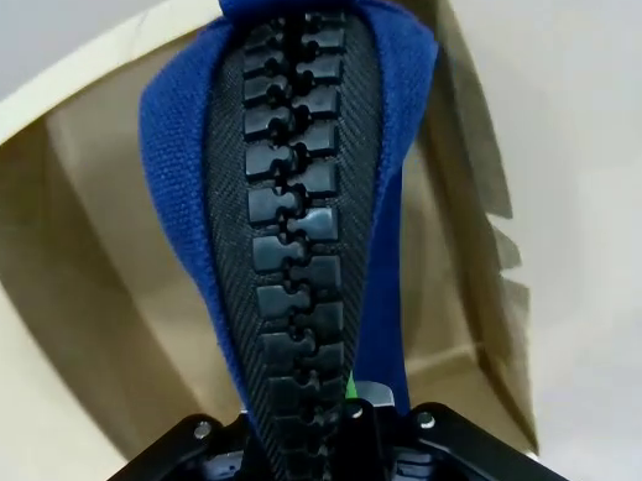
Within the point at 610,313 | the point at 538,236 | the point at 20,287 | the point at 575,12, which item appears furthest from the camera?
the point at 610,313

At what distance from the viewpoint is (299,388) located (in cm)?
7.4

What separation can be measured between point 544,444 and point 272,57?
36.8 cm

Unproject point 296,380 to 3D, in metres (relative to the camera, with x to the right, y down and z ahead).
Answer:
(-0.004, 0.024, 0.073)

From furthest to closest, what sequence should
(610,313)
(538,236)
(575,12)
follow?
(610,313) → (538,236) → (575,12)

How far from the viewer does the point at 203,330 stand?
0.246 meters

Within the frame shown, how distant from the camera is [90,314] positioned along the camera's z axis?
0.194 metres

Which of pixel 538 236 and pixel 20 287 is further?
pixel 538 236

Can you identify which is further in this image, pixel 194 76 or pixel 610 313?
pixel 610 313

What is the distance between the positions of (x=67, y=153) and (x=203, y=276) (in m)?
0.183

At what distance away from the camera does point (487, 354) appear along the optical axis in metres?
0.249

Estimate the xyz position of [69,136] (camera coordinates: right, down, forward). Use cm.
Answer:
(-13.0, -5.4, 20.4)

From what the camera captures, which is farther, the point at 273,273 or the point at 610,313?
the point at 610,313

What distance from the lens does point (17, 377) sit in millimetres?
153

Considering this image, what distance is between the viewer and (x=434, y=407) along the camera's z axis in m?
0.104

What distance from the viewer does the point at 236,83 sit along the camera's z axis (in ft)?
0.237

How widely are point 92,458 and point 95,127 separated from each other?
0.161 m

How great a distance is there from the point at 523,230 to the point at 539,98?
77mm

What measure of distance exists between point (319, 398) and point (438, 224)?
0.573ft

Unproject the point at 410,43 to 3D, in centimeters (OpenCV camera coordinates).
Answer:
(1.7, -3.7, 7.8)

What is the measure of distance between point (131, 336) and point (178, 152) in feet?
0.589

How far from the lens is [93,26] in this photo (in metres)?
0.185

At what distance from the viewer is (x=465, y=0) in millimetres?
198
